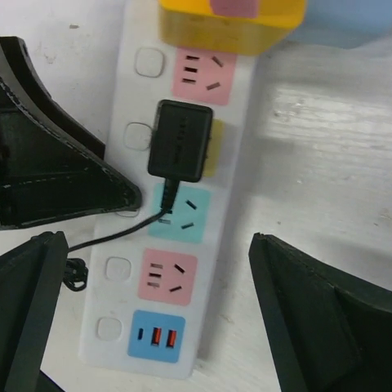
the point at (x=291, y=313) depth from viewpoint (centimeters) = 10.7
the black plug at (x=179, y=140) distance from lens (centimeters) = 15.9
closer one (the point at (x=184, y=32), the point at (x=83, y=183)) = point at (x=184, y=32)
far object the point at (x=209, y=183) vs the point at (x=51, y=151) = point at (x=209, y=183)
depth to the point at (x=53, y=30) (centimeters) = 32.3
